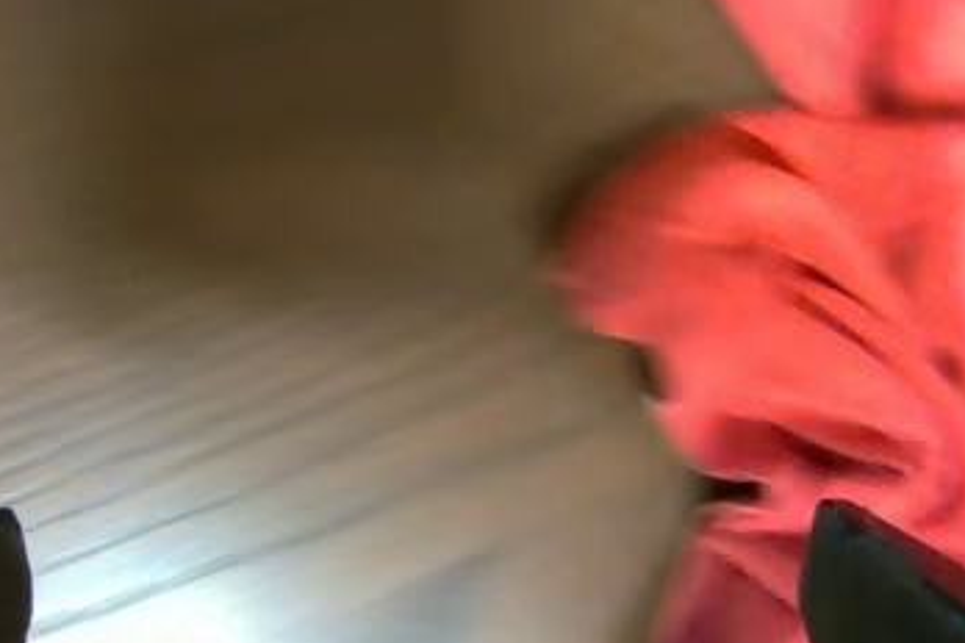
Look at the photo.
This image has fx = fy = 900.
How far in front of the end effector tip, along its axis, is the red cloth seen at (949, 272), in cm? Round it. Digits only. 11
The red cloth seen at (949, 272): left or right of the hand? right
